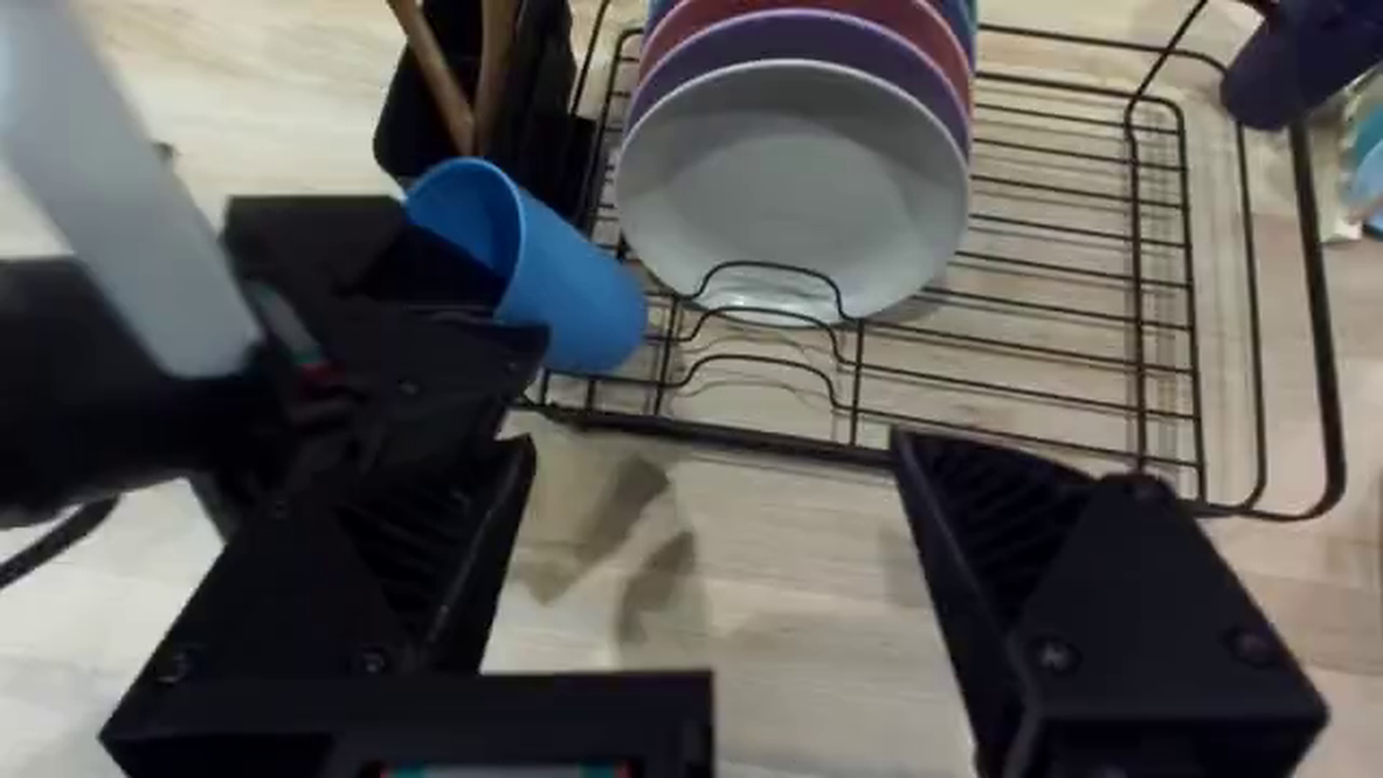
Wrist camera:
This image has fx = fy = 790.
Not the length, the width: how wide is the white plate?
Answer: Approximately 17.0 centimeters.
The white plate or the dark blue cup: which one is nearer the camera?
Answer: The white plate is the nearer one.
